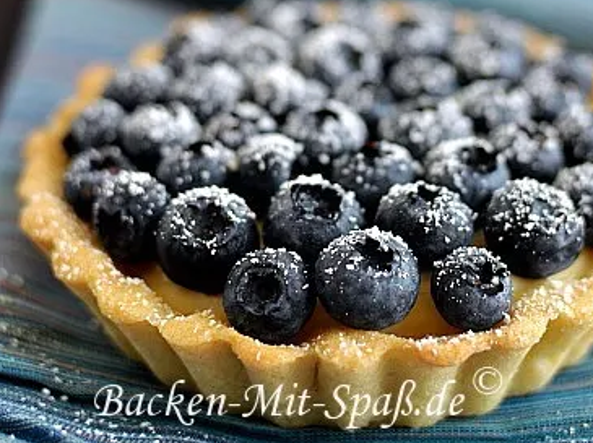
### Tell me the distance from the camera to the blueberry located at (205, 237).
The camera sees the blueberry located at (205, 237) at a depth of 0.293 meters.

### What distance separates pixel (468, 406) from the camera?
The camera's distance to pixel (468, 406) comes out to 0.299 meters.

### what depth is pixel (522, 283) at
In this image, the depth of pixel (522, 283) is roughly 0.301 meters.

